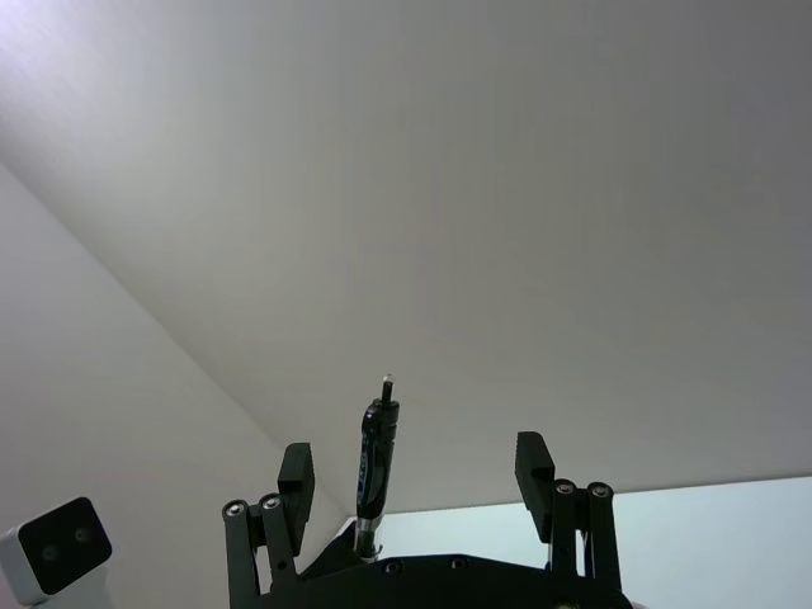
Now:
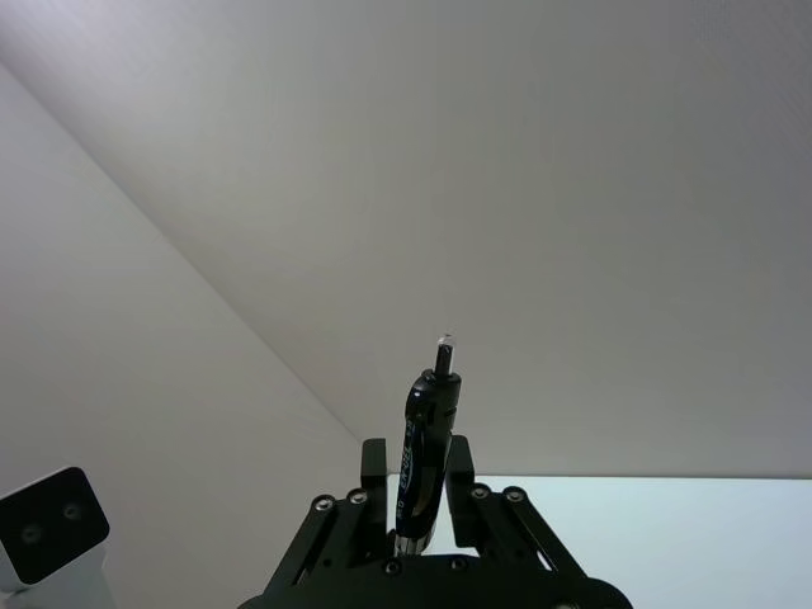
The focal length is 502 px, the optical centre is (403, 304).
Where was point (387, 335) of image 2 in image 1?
[344, 381]
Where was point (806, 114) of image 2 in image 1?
[640, 213]
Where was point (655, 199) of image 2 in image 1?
[552, 267]
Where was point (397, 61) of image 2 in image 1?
[351, 157]
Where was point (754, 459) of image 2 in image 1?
[650, 474]
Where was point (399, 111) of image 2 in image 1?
[352, 194]
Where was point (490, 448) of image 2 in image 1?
[440, 482]
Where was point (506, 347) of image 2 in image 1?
[449, 387]
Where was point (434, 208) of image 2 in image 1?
[383, 271]
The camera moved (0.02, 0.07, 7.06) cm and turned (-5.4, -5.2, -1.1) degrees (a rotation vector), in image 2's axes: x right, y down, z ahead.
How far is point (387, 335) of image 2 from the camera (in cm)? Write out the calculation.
Same point in image 1: (344, 381)
Lens distortion: small
Corrected for the turn = (344, 381) rotated by (5.4, 5.2, 1.1) degrees = (389, 332)
Disparity in y = 332 − 335 = -3 px, too small to triangulate
Depth ≈ 58.3 cm
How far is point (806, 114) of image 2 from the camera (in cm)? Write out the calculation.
Same point in image 1: (640, 213)
Lens distortion: small
Corrected for the turn = (640, 213) rotated by (5.4, 5.2, 1.1) degrees = (707, 163)
Disparity in x = 707 − 806 = -99 px
Pixels from centre = 707 − 403 = 304 px
Depth = (focal length × move right − pixels from centre × move ahead) ÷ disparity = (502 × 0.02 − 304 × 7.06) ÷ (-99) = (10.04 − 2146.24) ÷ (-99) = -2136.2 ÷ (-99) = 21.6 cm
